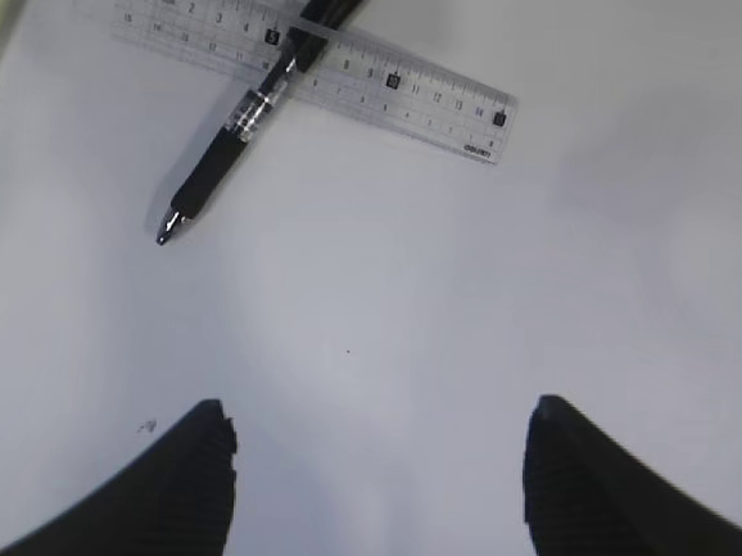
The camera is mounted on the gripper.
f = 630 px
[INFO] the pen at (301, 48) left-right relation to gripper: left
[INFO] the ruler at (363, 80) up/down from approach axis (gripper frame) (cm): 4.2 up
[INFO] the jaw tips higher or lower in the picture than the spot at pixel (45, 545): higher
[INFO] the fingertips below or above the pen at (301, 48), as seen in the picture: below
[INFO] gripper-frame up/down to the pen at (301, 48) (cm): 5.5 up
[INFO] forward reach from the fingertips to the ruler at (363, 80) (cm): 16.9
